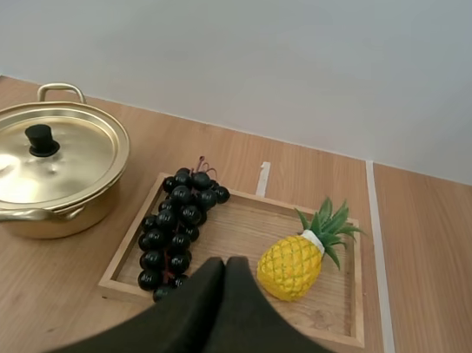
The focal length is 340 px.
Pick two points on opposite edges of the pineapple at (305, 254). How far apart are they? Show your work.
Actual span: about 12.7 cm
Edges: (275, 296), (345, 202)
Span in the image = sqrt((345 - 275)^2 + (296 - 202)^2) = 117 px
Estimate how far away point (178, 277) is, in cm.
33.0
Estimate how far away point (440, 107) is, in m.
0.474
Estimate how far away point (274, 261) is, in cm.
32.9
